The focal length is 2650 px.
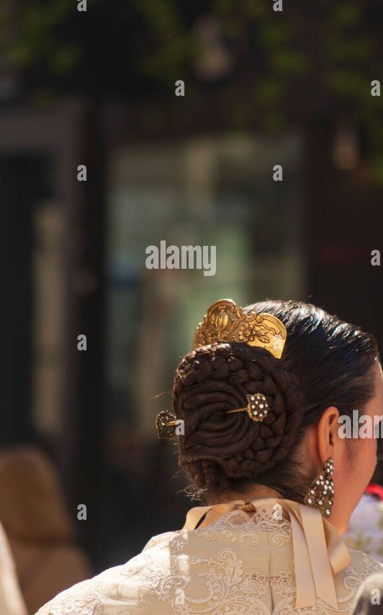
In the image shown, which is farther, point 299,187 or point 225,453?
point 299,187

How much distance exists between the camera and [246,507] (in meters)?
3.92

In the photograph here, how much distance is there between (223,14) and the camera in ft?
47.4

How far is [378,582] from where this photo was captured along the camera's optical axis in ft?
9.46

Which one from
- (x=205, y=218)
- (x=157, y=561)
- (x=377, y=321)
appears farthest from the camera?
(x=205, y=218)

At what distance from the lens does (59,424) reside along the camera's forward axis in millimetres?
17581

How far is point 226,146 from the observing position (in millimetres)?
16869

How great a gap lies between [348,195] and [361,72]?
5.03 ft

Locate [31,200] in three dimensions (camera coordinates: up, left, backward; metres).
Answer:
(0.75, 1.12, -18.63)

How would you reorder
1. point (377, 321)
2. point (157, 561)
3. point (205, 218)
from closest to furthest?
point (157, 561)
point (377, 321)
point (205, 218)

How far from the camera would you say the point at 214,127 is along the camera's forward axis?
16446 millimetres

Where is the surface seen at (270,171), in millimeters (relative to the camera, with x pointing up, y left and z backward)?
(849, -492, -16497)

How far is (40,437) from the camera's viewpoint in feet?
59.2

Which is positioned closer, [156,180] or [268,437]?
[268,437]

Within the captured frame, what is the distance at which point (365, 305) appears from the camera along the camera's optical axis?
47.3 ft

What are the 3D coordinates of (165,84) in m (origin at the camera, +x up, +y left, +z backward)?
(1.36, 0.16, -16.13)

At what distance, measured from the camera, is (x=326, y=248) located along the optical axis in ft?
49.3

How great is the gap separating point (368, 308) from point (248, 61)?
1963 mm

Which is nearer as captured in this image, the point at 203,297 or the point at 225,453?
the point at 225,453

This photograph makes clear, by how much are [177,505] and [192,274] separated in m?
1.57

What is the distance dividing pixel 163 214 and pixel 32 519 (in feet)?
28.9

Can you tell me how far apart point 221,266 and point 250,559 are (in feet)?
43.8

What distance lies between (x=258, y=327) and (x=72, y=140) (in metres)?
12.9
